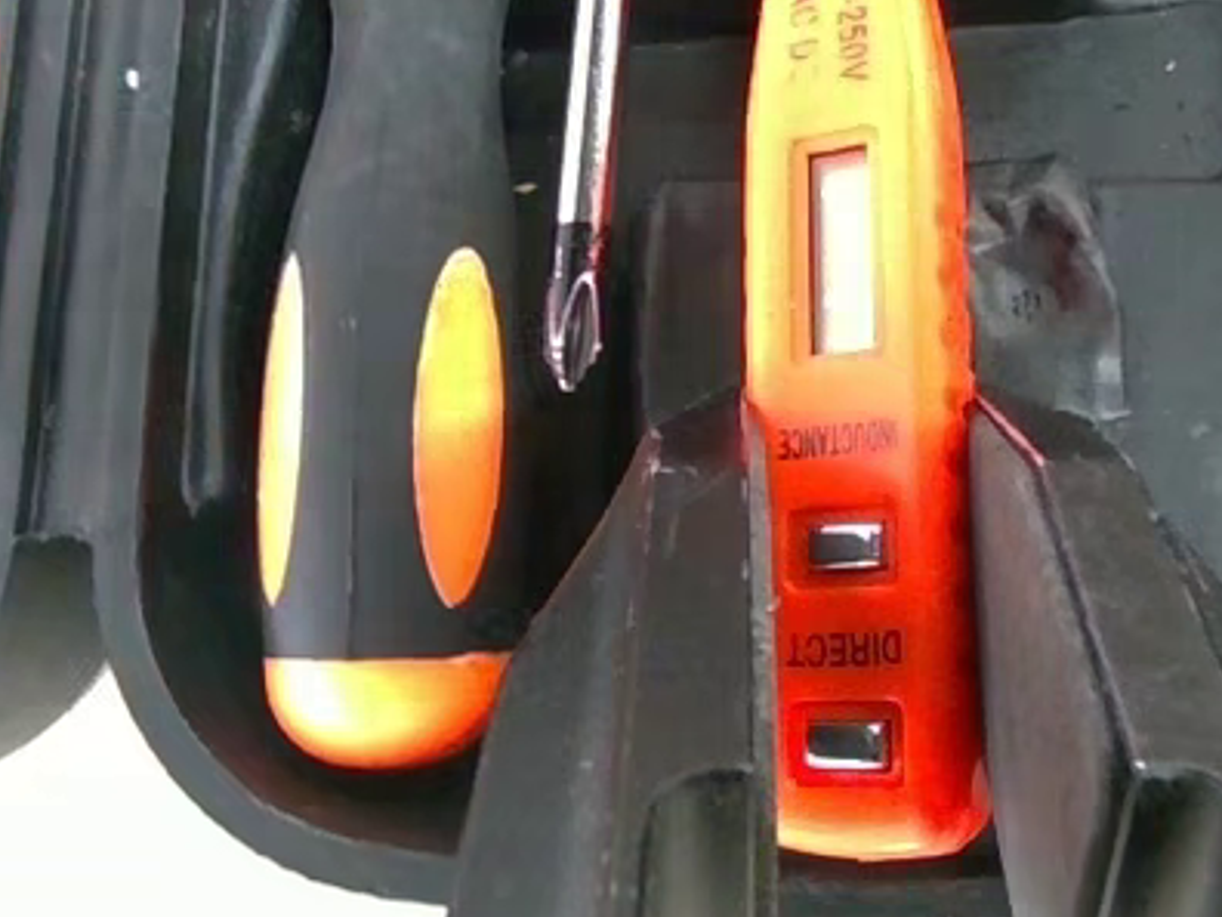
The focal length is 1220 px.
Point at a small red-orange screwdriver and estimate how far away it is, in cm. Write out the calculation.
Pixel: (853, 285)
Edges: (746, 243), (962, 236)
Size in pixels = √((962 - 746)² + (243 - 236)²) = 216 px
Physical size ≈ 1.7 cm
Distance from the camera = focal length × physical size / size in pixels = 1220 × 1.7 / 216 = 9.6 cm
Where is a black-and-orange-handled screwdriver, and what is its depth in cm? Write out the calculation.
Pixel: (387, 424)
Edges: (297, 194), (510, 194)
Size in pixels = 510 - 297 = 213 px
Physical size ≈ 1.9 cm
Distance from the camera = focal length × physical size / size in pixels = 1220 × 1.9 / 213 = 10.9 cm
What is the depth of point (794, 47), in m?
0.101
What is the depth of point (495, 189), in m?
0.111
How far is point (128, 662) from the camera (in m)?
0.102
